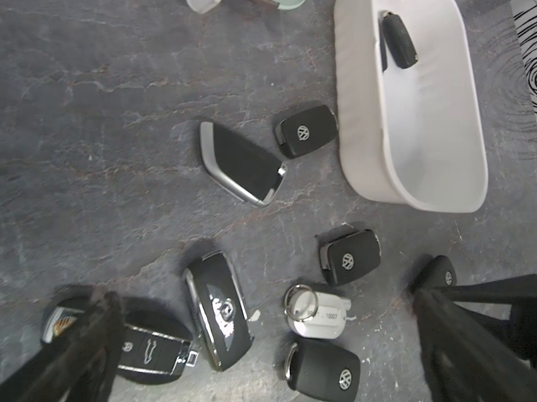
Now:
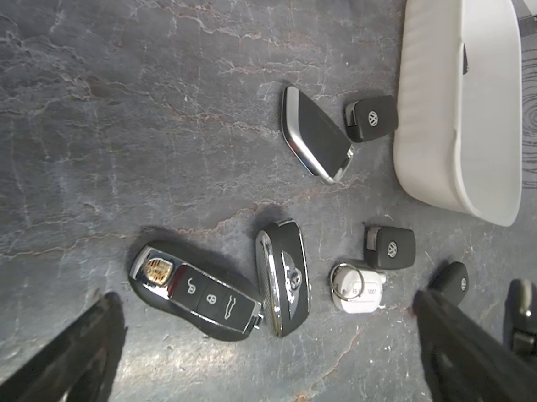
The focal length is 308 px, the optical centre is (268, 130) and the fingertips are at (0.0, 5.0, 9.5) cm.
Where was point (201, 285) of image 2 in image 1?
[115, 335]
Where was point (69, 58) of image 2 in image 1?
out of view
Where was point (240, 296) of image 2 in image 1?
[160, 338]
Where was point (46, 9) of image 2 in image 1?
out of view
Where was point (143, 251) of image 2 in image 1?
[55, 312]
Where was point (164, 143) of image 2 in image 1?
[71, 204]
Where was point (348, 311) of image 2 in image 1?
[302, 332]
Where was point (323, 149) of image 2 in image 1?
[247, 175]
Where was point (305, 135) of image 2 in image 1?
[224, 165]
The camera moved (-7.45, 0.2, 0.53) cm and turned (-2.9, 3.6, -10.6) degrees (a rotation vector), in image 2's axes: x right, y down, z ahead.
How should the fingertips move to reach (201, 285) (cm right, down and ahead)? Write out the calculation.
In image 1: (115, 335)
Lens distortion: small
Without the rotation = (115, 335) rotated by (2.9, -3.6, 10.6) degrees = (61, 287)
Shift in x = 61 - 201 = -140 px
Pixels from centre = 61 - 268 = -207 px
Depth = (focal length * move right - pixels from centre * move ahead) / shift = (308 * (-7.45) - (-207) * 0.53) / (-140) = (-2294.6 - (-109.71)) / (-140) = -2184.89 / (-140) = 15.6 cm
Right of the camera ~ -3.4 cm
Down from the camera ~ 7.4 cm
Offset = (right, down, depth) - fingertips = (-3.4, 7.4, 15.6) - (0.0, 5.0, 9.5) = (-3.4, 2.4, 6.1) cm
If I closed now, would that point be between the fingertips? no
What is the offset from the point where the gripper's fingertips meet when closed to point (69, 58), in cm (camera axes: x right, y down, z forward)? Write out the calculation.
In image 1: out of view, so can't triangulate
Depth by eye ~ 14.5 cm
Right of the camera ~ -9.3 cm
Down from the camera ~ -3.2 cm
Offset = (right, down, depth) - fingertips = (-9.3, -3.2, 14.5) - (0.0, 5.0, 9.5) = (-9.3, -8.2, 5.0) cm
If I closed now, would that point be between the fingertips? no
